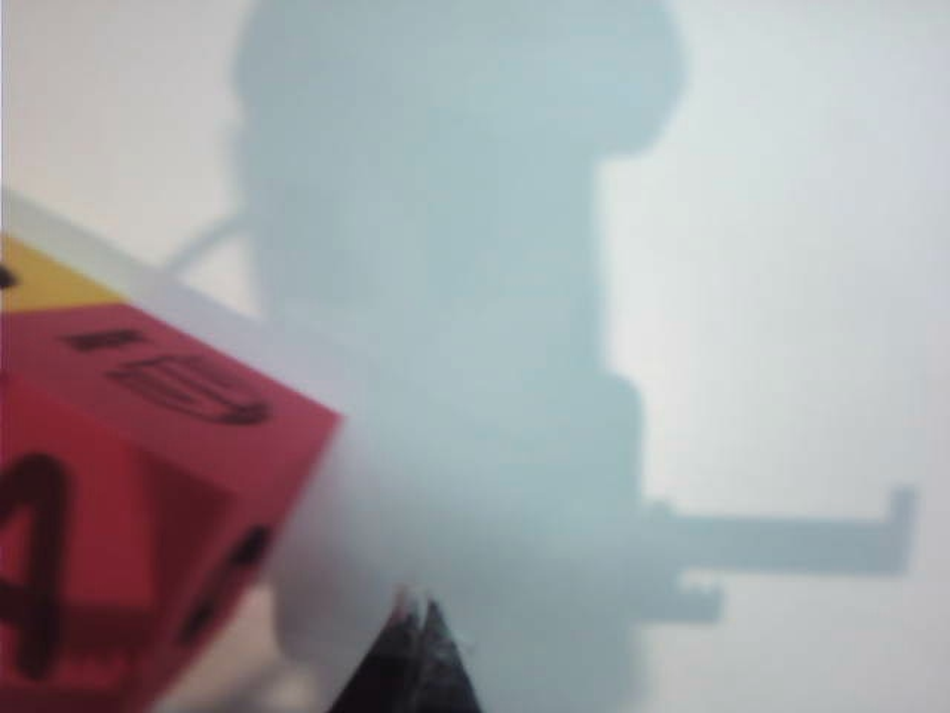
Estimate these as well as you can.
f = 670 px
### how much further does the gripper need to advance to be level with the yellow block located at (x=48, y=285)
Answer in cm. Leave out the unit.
4.9

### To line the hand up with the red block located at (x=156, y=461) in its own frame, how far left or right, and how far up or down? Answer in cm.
3.4 to the left, 2.3 up

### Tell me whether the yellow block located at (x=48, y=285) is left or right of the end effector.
left

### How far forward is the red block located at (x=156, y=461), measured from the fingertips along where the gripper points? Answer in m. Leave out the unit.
0.006

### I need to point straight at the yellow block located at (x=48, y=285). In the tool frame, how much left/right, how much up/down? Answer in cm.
7.2 to the left, 2.7 up

